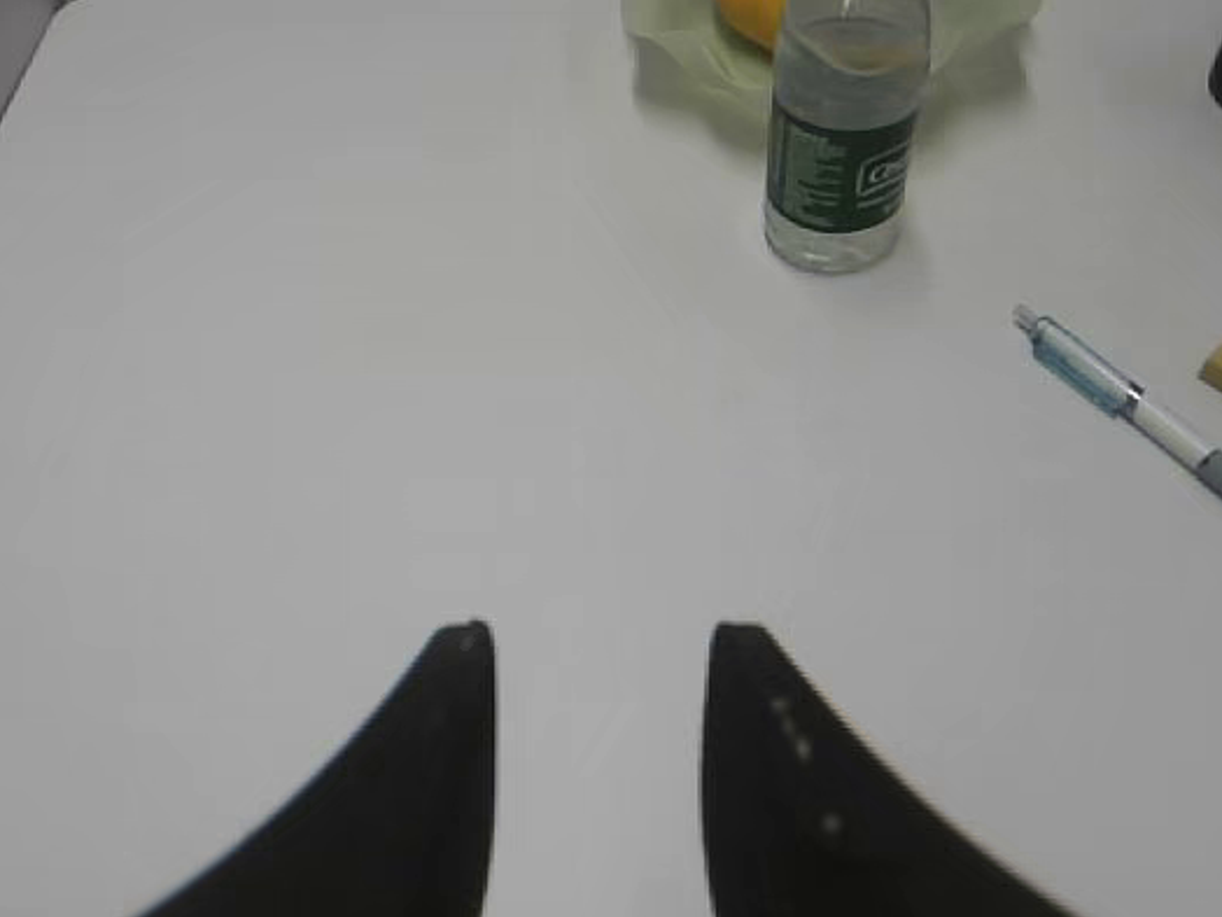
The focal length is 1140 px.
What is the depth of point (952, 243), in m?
0.509
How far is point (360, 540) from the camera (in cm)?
42.3
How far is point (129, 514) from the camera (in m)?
0.437
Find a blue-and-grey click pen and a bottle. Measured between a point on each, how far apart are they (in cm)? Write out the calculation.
Blue-and-grey click pen: at (1062, 348), depth ≈ 45.4 cm
Bottle: at (854, 38), depth ≈ 42.3 cm
Offset in the image plane ≈ 14.3 cm
Depth offset = 45.4 - 42.3 = 3.1 cm
Straight-line distance = √(offset in the image plane² + depth offset²) = √(14.3² + 3.1²) = 14.6 cm
